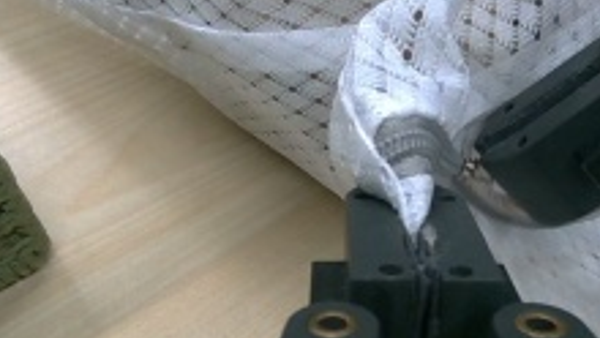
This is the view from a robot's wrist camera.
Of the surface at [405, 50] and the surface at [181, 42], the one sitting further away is the surface at [181, 42].
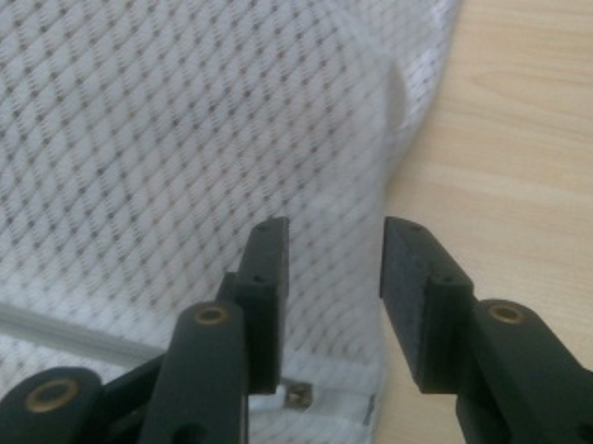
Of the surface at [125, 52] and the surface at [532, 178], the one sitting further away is the surface at [532, 178].
